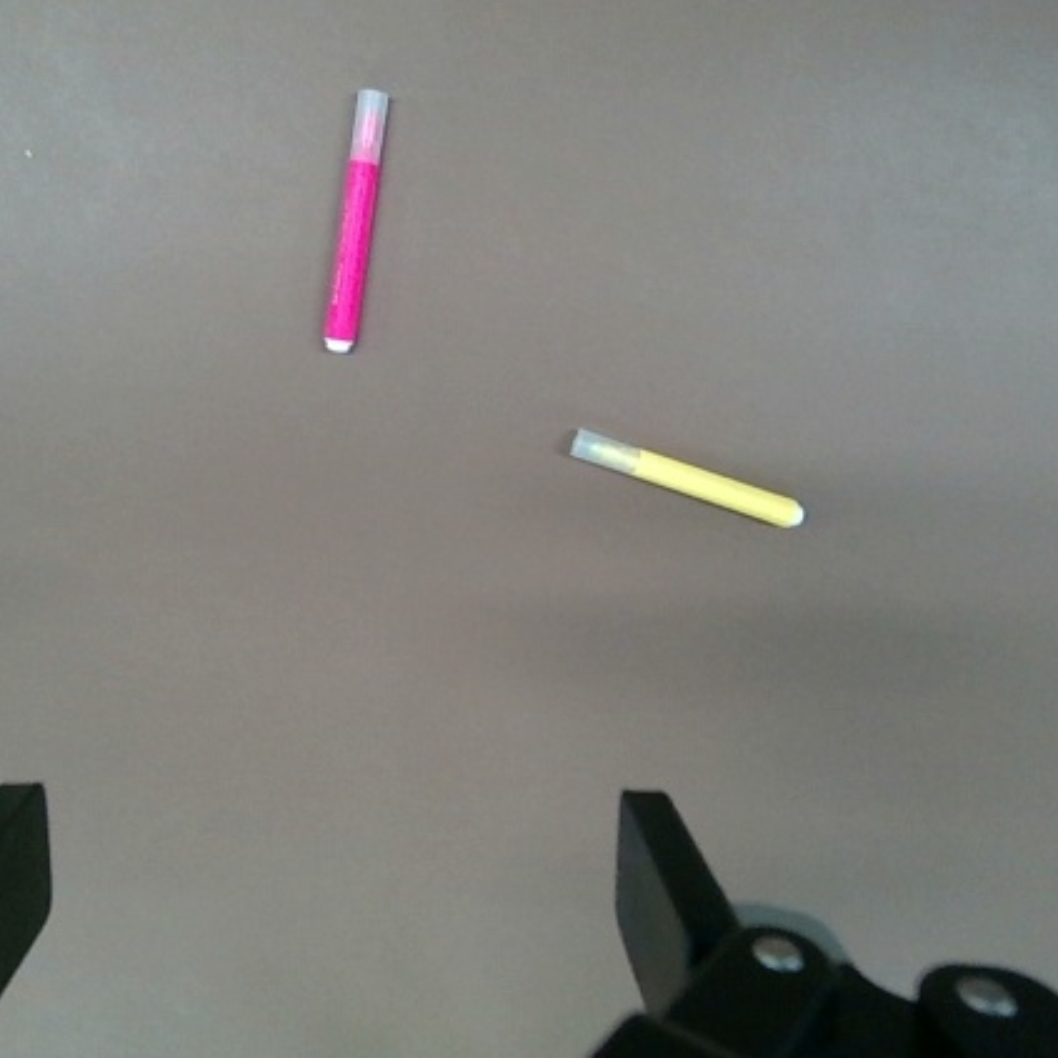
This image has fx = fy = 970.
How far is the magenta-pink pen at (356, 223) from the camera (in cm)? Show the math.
True span ≈ 13.4 cm
Endpoints: (338, 352), (375, 92)
Apparent span = √((375 − 338)² + (352 − 92)²) = 263 px
Distance from the camera = focal length × true span / apparent span = 970 × 13.4 / 263 = 49.4 cm
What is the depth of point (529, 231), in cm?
51.2
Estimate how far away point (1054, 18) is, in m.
0.490
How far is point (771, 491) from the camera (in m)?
0.539
